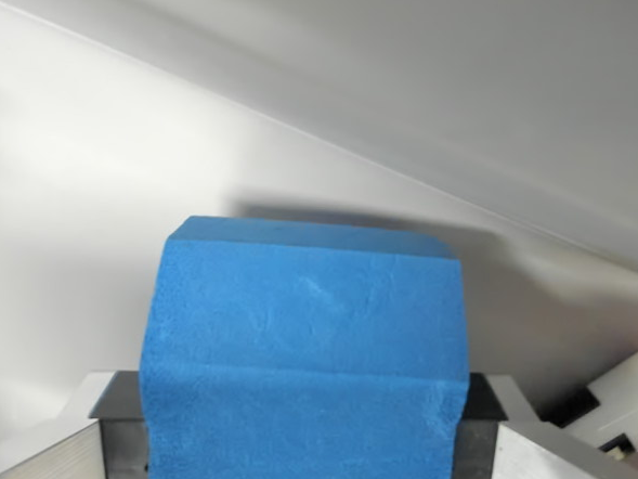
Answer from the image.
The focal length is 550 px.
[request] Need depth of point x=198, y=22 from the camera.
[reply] 11.5 cm
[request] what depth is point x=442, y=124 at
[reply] 12.0 cm
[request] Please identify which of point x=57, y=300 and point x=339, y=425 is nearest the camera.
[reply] Point x=339, y=425
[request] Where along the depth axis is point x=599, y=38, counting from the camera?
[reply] 11.5 cm
